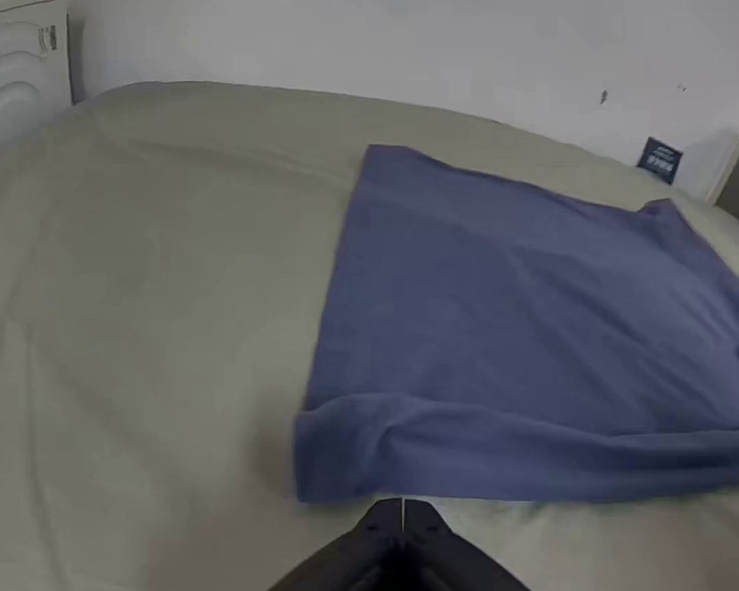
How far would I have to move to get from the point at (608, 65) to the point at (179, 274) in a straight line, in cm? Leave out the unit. 123.6
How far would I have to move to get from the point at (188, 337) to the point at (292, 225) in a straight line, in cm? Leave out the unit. 15.2
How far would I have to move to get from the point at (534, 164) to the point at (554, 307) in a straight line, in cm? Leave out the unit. 47.1
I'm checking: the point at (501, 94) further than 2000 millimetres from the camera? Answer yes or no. No
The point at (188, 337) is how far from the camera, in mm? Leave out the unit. 232
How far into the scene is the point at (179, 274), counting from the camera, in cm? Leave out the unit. 27.4
